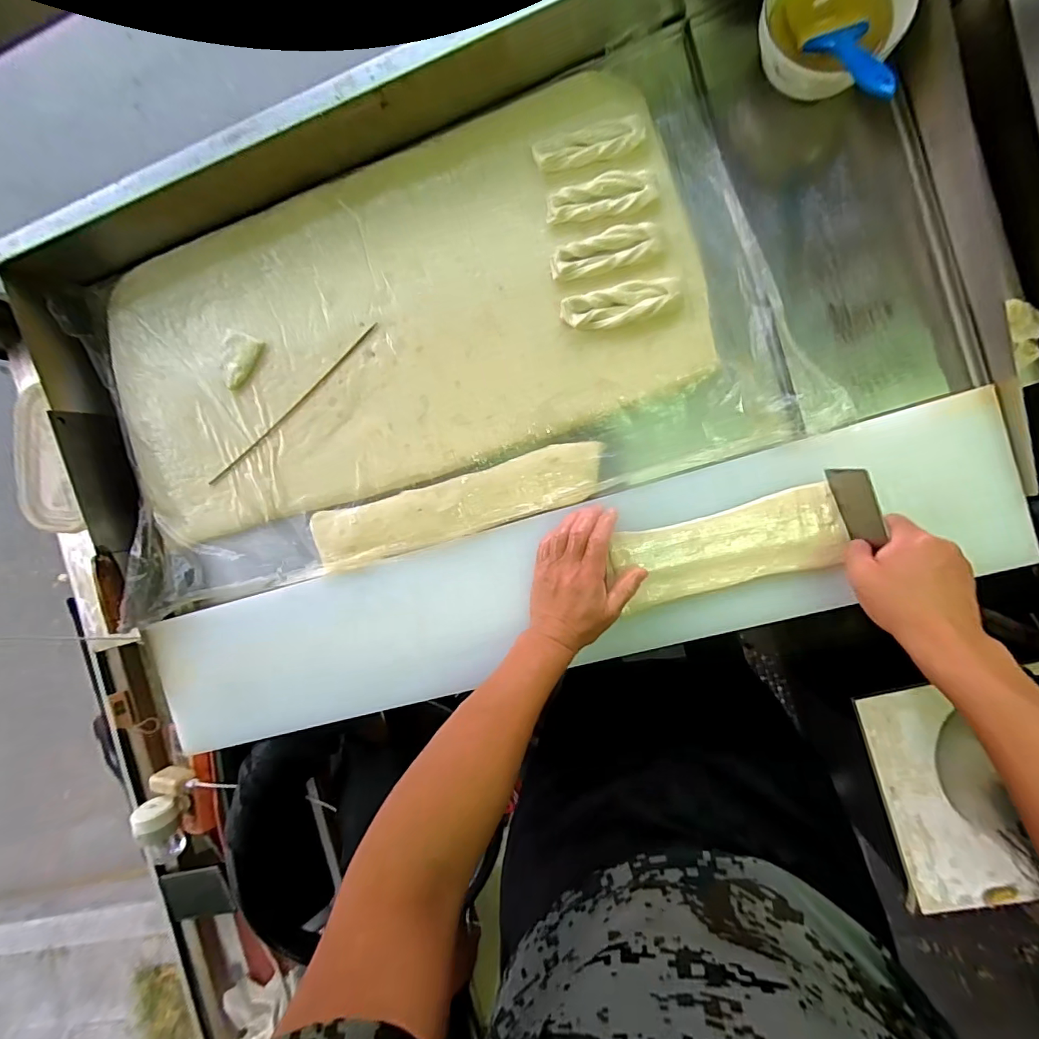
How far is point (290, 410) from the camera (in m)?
0.606
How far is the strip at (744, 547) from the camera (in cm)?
50.4
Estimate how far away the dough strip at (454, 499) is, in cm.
57.5
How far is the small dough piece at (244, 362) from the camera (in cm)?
59.8
